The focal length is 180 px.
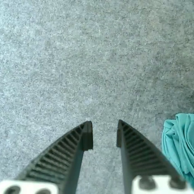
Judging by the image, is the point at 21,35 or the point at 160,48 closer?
the point at 160,48

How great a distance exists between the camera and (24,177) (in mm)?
83

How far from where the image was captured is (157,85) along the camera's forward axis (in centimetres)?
27.5

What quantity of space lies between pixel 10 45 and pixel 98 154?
0.233 meters

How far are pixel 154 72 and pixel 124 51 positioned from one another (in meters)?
0.057

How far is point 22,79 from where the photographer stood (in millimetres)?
309

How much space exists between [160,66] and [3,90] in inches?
10.17

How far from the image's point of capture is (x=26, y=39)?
0.311 m

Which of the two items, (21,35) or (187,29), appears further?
(21,35)

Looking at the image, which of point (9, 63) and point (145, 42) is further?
point (9, 63)

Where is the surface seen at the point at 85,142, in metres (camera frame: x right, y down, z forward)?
(-0.008, 0.031, 0.123)

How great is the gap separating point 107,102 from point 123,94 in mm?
27

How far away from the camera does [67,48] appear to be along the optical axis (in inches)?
11.77

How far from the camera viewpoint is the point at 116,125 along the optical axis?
11.11 inches

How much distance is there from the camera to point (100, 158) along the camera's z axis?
28.4 centimetres

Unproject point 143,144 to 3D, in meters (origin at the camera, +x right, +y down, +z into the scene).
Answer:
(0.027, 0.027, 0.105)

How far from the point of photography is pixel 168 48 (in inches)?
10.81

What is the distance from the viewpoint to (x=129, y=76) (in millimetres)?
282

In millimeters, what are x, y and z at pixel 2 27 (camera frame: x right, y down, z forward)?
(-160, -119, 318)

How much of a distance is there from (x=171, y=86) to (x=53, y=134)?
0.655 feet

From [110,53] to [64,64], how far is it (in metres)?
0.076
